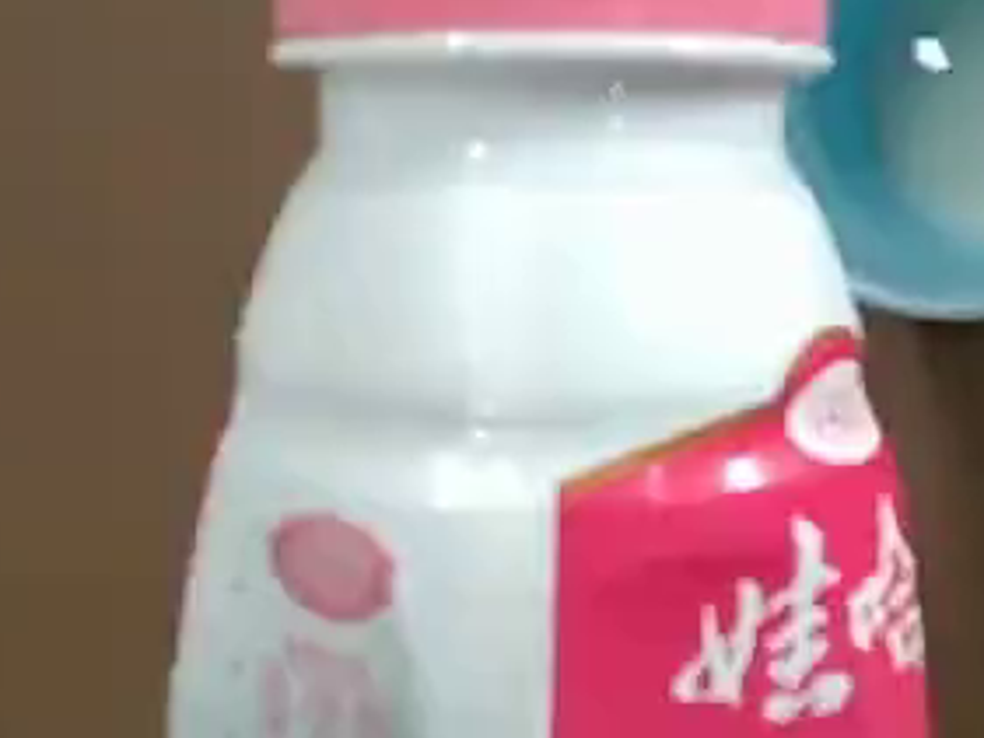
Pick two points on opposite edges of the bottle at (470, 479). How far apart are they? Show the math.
True span ≈ 4.8 cm
Edge pixels: (211, 479), (898, 479)
Span in the image = 898 - 211 = 687 px
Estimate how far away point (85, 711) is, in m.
0.313
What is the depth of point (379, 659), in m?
0.086
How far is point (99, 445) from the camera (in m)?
0.311
